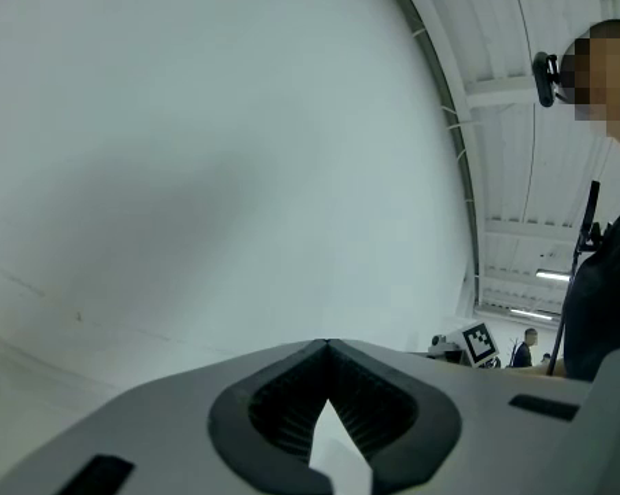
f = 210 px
Okay, pixel (x=187, y=329) versus pixel (x=479, y=243): which one's closer to the camera?
pixel (x=187, y=329)

How far into the scene is pixel (x=258, y=233), counting from the camera? (in m)
0.443 metres

Pixel (x=479, y=243) and pixel (x=231, y=184): distance? (in m)
3.545 metres

Distance from camera: which is greater, pixel (x=189, y=281) or pixel (x=432, y=109)?
pixel (x=432, y=109)

please estimate depth for pixel (x=453, y=162)
(in m)
1.556 metres

From this vantage point, how far off is pixel (x=231, y=184)? (in m)
0.390 metres

Pixel (x=189, y=281) is how far from pixel (x=453, y=162)? (in m)
2.108 metres

